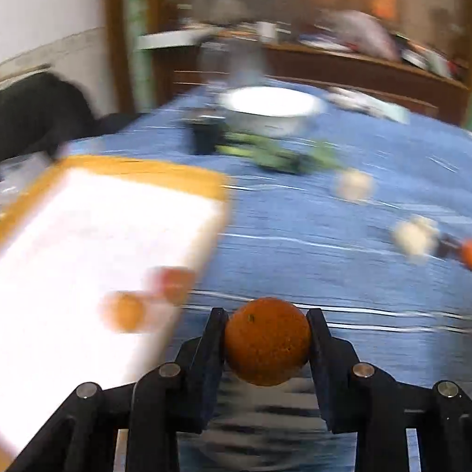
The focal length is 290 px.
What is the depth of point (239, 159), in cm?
36.5
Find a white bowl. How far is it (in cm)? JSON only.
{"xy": [283, 119], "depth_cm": 37.6}
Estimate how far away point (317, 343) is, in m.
0.092
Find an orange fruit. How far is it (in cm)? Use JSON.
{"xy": [268, 335], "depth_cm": 9.5}
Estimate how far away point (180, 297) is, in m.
0.205
